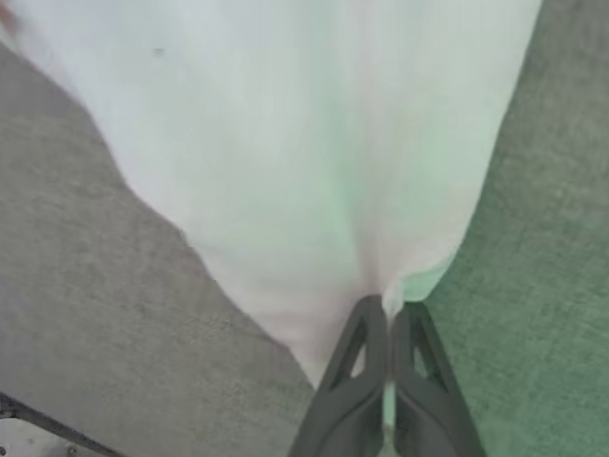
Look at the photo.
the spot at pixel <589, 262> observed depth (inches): 3.5
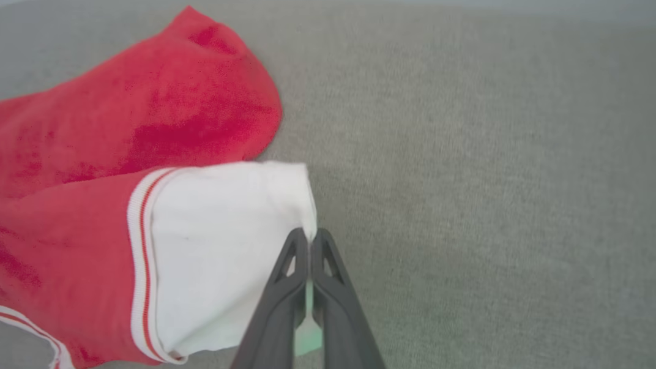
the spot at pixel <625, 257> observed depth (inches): 7.0
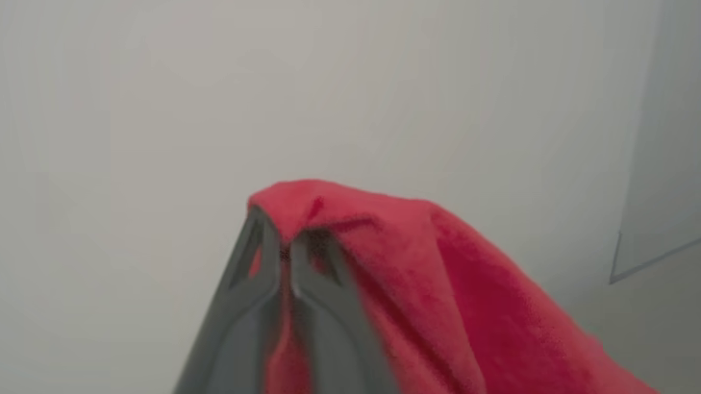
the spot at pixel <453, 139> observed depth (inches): 20.7
